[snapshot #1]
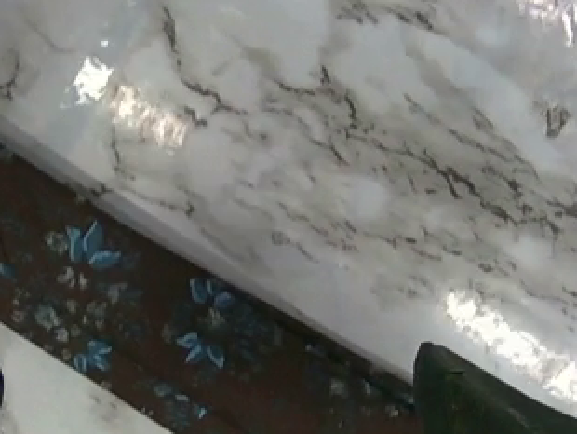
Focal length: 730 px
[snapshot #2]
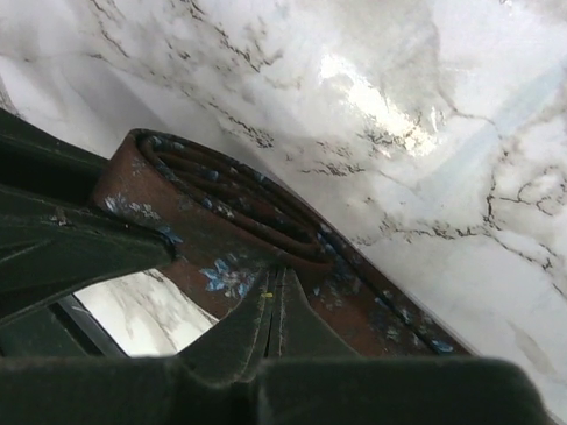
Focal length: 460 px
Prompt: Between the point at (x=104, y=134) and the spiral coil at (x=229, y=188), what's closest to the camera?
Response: spiral coil at (x=229, y=188)

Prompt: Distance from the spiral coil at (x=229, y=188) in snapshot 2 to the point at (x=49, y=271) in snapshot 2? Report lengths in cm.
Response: 6.3

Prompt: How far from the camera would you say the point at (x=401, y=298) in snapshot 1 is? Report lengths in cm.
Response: 18.9

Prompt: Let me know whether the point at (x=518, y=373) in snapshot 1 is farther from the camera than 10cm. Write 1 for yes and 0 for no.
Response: 1

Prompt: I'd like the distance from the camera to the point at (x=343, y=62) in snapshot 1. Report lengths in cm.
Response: 17.3

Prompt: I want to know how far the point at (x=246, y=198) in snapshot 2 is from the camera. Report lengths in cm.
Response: 14.5

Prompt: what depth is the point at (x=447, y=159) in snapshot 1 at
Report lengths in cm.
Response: 17.7

